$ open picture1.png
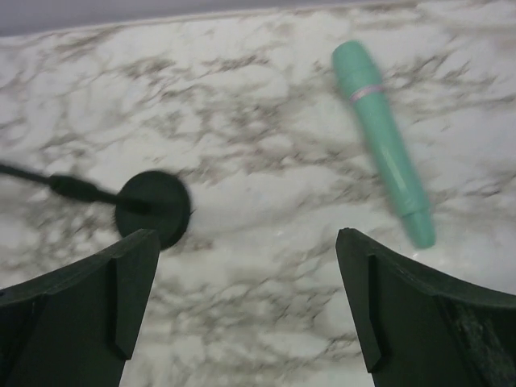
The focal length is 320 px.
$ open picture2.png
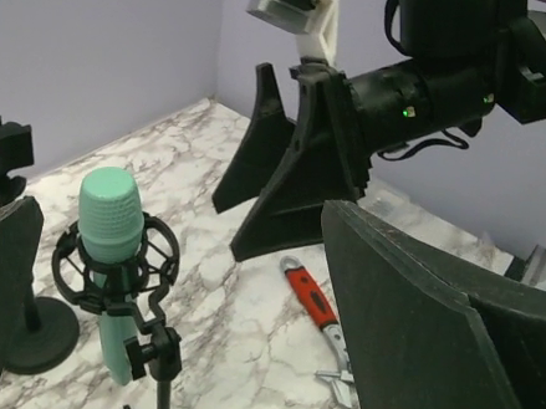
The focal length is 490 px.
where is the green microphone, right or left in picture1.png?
Right
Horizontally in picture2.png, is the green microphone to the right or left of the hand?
Left
